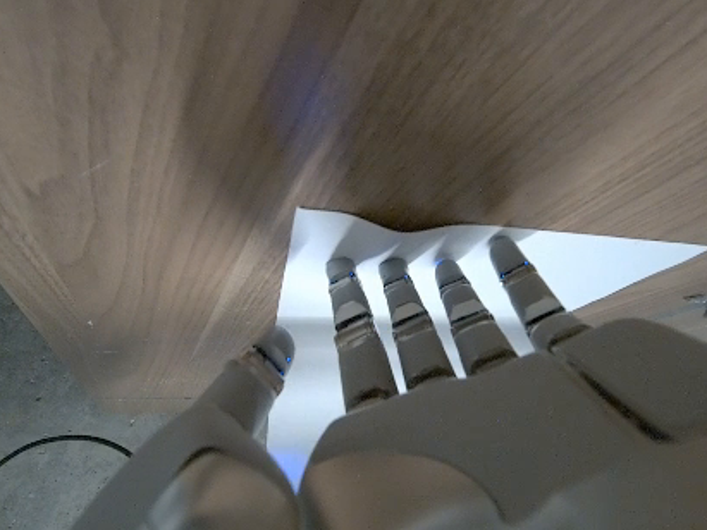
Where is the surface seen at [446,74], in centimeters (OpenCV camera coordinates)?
(1.9, -3.5, 7.8)

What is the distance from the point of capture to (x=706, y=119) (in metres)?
0.087

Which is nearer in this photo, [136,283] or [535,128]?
[535,128]

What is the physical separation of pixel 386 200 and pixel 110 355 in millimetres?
198

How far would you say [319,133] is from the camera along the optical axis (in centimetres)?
9.0

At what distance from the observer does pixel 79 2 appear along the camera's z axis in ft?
0.218

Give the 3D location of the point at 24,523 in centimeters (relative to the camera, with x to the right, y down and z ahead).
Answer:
(-54.1, 39.5, 63.9)

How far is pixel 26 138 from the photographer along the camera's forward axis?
0.090 meters

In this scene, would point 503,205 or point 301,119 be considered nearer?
point 301,119

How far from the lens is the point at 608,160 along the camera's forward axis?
9.8 cm

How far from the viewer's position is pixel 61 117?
0.281ft

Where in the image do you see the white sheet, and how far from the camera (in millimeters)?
[573, 269], 148 millimeters

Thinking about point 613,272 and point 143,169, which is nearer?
point 143,169

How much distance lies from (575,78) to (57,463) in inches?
35.45

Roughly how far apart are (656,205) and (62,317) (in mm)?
233

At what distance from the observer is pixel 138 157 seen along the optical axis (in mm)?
95

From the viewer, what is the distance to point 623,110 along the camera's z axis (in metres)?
0.085
